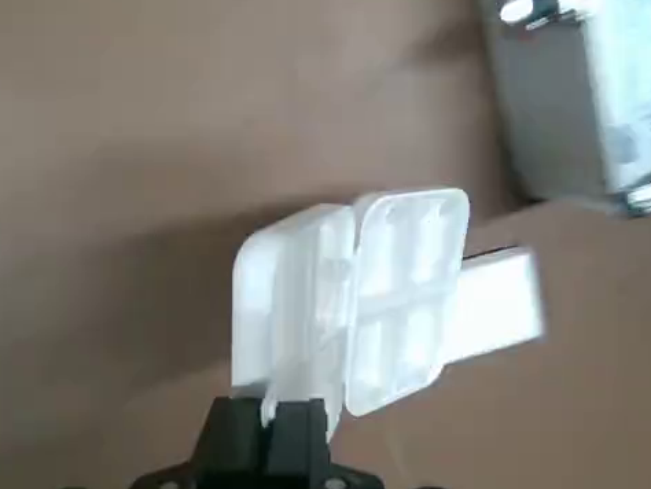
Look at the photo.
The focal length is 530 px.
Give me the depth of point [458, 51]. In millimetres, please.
Roughly 374 millimetres.
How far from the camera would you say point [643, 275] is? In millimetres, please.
I'd say 434 millimetres.
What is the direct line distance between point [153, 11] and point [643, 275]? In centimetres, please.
My estimate is 41.5 centimetres.
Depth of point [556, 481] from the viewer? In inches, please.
Close to 18.3 inches.
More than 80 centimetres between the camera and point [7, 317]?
Nope
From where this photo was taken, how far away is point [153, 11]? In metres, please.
0.337 metres.
